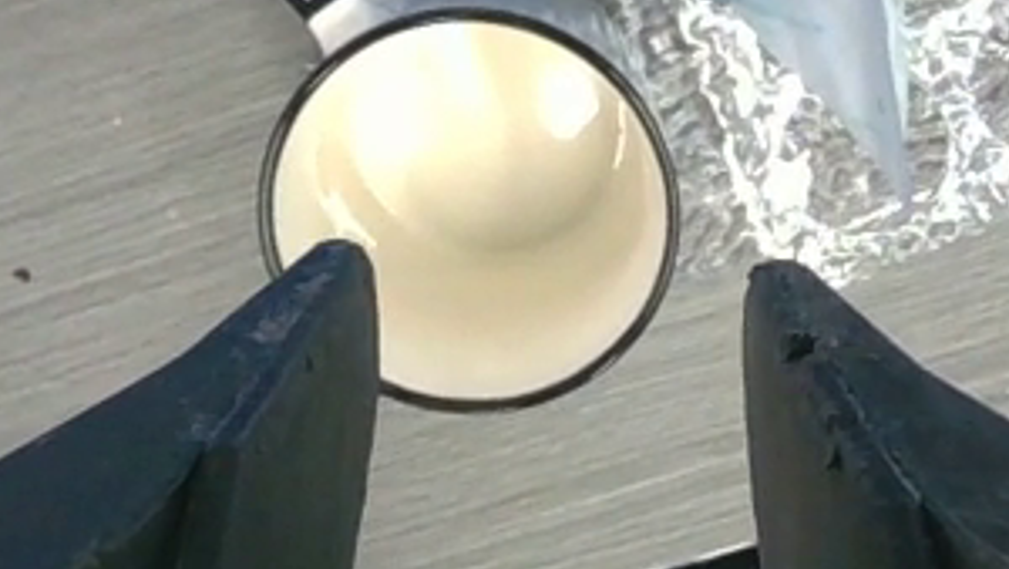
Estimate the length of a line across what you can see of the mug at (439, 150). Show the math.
Real span ≈ 8.3 cm
Endpoints: (268, 154), (665, 145)
Apparent span = √((665 - 268)² + (154 - 145)²) = 397 px
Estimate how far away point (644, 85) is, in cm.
32.6
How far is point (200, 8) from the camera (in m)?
0.397
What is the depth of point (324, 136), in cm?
31.2
